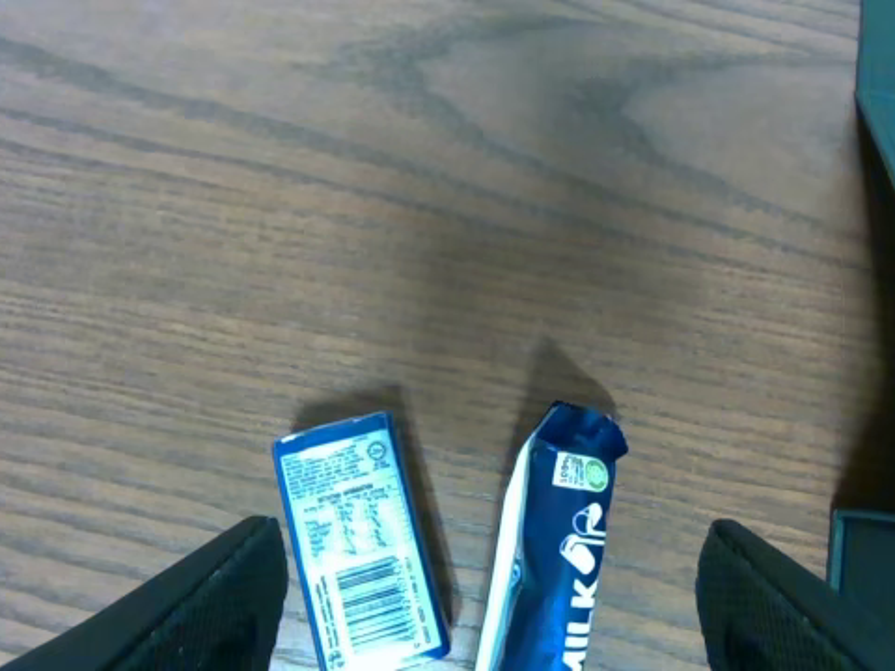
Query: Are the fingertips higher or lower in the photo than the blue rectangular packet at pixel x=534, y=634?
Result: In the photo, the fingertips appear higher than the blue rectangular packet at pixel x=534, y=634.
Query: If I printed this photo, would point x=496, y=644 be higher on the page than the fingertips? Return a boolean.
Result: False.
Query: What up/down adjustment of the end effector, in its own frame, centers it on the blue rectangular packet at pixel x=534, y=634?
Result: You'd move 8.6 cm down.
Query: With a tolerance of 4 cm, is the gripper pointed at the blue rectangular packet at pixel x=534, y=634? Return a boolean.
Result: False
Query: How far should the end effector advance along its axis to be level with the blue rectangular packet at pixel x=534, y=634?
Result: Close to 5.1 cm.
